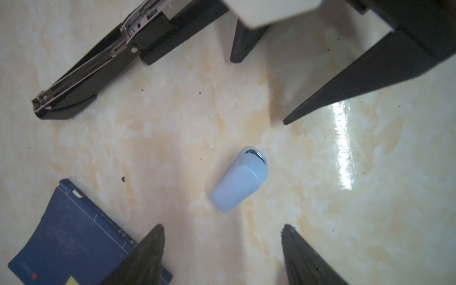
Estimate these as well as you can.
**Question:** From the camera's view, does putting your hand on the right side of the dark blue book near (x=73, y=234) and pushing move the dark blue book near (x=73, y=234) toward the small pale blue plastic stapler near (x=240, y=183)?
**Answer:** no

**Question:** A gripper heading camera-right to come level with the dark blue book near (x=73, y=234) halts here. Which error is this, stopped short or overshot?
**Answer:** overshot

